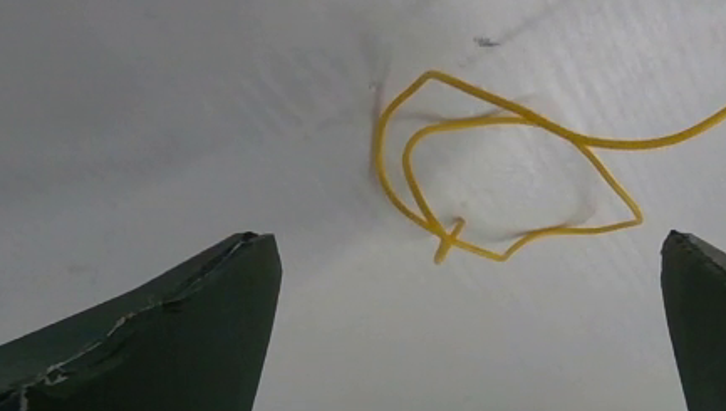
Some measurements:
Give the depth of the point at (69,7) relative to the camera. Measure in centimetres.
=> Looks like 14.9 cm.
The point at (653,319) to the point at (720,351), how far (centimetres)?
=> That's roughly 17.1 cm.
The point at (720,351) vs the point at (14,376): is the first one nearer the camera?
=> no
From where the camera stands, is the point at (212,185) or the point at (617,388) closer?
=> The point at (212,185) is in front.
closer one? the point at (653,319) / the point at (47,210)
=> Going with the point at (47,210).
